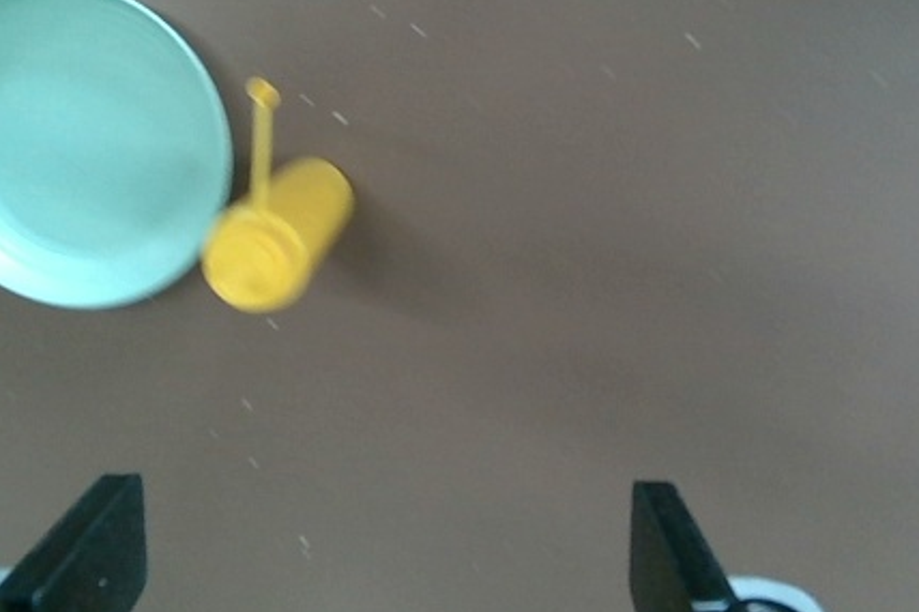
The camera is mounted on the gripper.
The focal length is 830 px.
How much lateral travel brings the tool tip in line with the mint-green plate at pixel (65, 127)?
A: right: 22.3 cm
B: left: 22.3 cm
B

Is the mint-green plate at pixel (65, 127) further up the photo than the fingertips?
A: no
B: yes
B

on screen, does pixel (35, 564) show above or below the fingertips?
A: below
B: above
A

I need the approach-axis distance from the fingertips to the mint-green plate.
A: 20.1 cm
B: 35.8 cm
B

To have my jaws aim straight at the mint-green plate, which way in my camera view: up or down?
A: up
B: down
A

